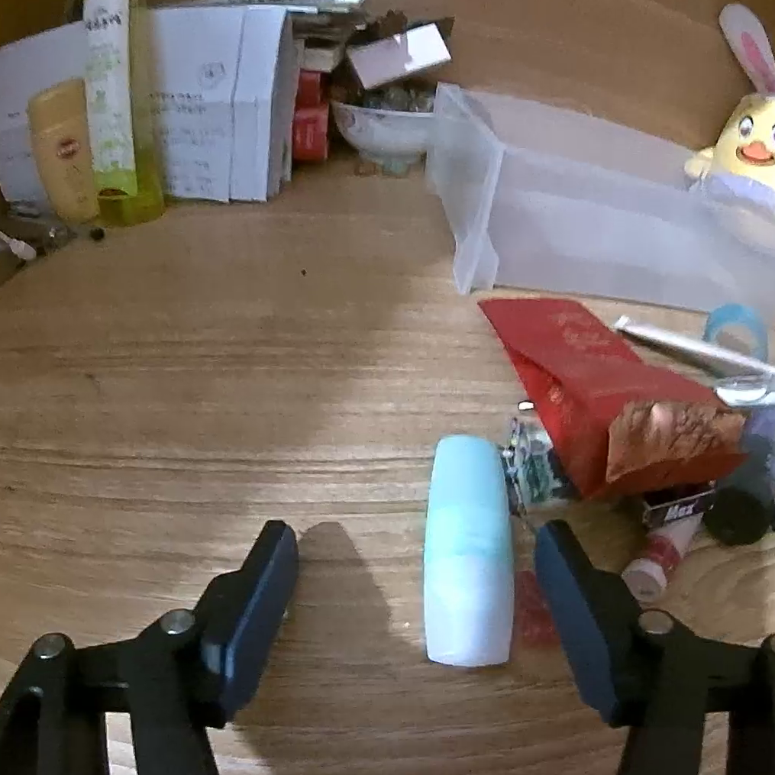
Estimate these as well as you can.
**The red packet is the destination. Which way should the bowl at (386, 130) be pushed: left or right?
Options: right | left**
right

**When the red packet is moved to the pale blue tube, is the motion up or down in the image?
Options: up | down**
down

**To reach the pale blue tube, which way would the red packet need to slide across the image, right or left?
Options: left | right**
left

**I need to know whether the pale blue tube is too wide for fingers that open to 10 mm. Is it?
Options: No | Yes**
Yes

**Is the bowl at (386, 130) at a larger or smaller distance from the camera than the red packet? Say farther or closer.
Options: closer | farther**
farther

**When the bowl at (386, 130) is the comparison point, does the pale blue tube sit closer to the camera or farther from it?
Options: farther | closer**
closer

**If someone slid the bowl at (386, 130) over to the pale blue tube, would it travel up or down in the frame?
Options: up | down**
down

